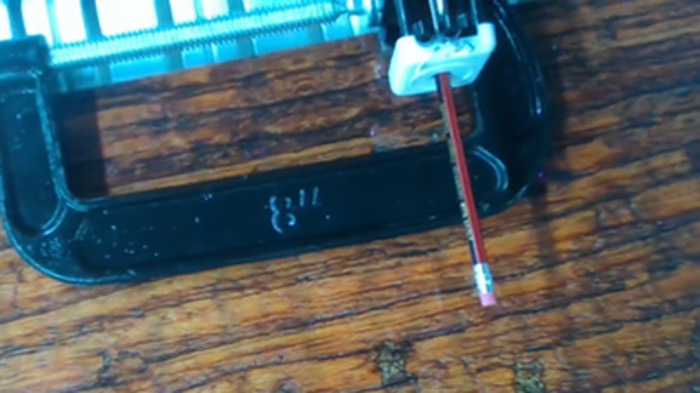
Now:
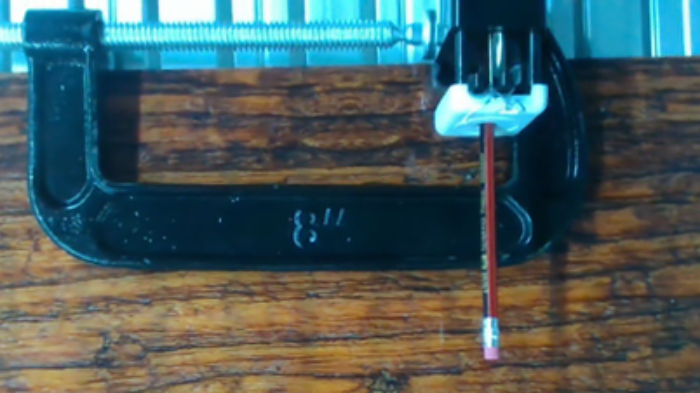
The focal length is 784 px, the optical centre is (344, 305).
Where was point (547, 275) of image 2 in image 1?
[531, 219]
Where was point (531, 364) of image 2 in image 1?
[532, 309]
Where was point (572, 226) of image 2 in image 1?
[545, 166]
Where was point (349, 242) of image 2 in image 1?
[328, 219]
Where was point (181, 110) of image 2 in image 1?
[140, 119]
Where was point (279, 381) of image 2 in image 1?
[285, 370]
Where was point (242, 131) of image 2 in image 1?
[204, 129]
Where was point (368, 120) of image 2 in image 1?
[325, 98]
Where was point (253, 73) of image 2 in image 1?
[204, 72]
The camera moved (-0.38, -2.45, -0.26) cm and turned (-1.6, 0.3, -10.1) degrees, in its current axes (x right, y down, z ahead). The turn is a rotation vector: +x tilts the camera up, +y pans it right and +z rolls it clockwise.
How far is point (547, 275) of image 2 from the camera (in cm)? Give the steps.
Same point in image 1: (531, 219)
Lens distortion: small
Without the rotation = (531, 219) rotated by (1.6, -0.3, 10.1) degrees = (541, 231)
Parallax in y = 231 − 275 = -44 px
Pixels from centre = 231 − 305 = -74 px
Depth = (focal length × move down − pixels from centre × move ahead) / parallax = (784 × (-2.45) − (-74) × (-0.26)) / (-44) = (-1920.8 − 19.24) / (-44) = -1940.04 / (-44) = 44.1 cm
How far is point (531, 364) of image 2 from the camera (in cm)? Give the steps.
Same point in image 1: (532, 309)
Lens distortion: small
Without the rotation = (532, 309) rotated by (1.6, -0.3, 10.1) degrees = (526, 320)
Parallax in y = 320 − 364 = -44 px
Pixels from centre = 320 − 305 = 15 px
Depth = (focal length × move down − pixels from centre × move ahead) / parallax = (784 × (-2.45) − 15 × (-0.26)) / (-44) = (-1920.8 − (-3.9)) / (-44) = -1916.9 / (-44) = 43.6 cm
